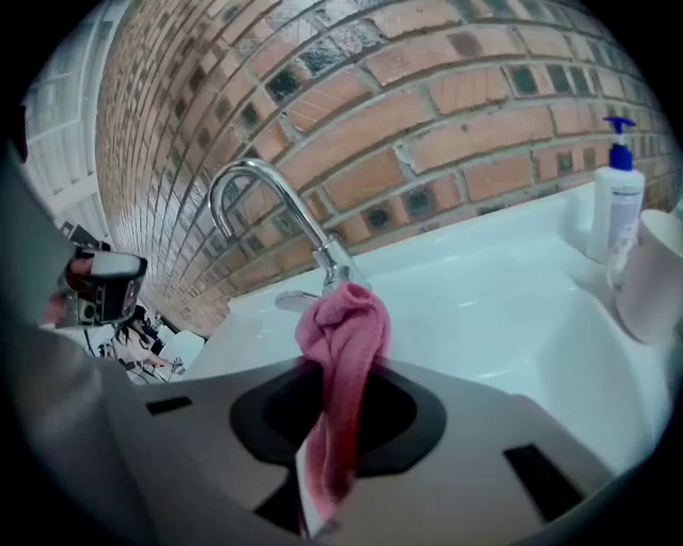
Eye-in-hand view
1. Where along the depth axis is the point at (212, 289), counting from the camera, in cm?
I'd say 54.7 cm.
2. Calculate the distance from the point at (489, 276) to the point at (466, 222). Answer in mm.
It's about 87 mm.
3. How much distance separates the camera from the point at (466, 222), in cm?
It's 19.9 cm away.
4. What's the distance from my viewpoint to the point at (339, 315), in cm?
Depth: 9.7 cm.
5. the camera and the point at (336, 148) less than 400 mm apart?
Yes
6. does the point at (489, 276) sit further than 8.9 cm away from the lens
Yes
